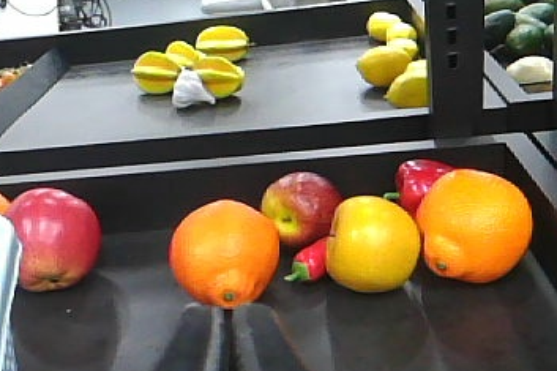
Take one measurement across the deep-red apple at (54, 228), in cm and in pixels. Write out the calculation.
Real span ≈ 9.3 cm
Opposite edges: (46, 189), (66, 286)
Span in the image = √((66 - 46)² + (286 - 189)²) = 99 px
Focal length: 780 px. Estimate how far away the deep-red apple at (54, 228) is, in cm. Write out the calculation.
Distance from the camera = focal length · real span / span in the image = 780 · 9.3 / 99 = 73.3 cm
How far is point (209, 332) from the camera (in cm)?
10.5
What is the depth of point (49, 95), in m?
1.449
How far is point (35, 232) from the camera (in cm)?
71.2
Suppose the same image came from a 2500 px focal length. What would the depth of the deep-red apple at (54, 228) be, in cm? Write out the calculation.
Distance from the camera = focal length · real span / span in the image = 2500 · 9.3 / 99 = 234.8 cm
